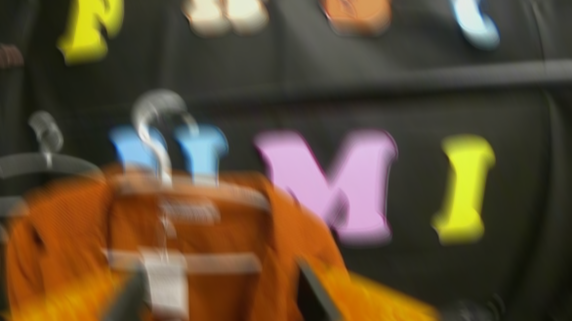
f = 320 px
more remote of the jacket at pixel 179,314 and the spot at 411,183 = spot at 411,183
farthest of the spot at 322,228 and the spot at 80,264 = spot at 322,228
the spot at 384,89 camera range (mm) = 175
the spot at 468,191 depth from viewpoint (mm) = 750
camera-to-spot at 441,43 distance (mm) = 772
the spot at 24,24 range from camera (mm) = 729
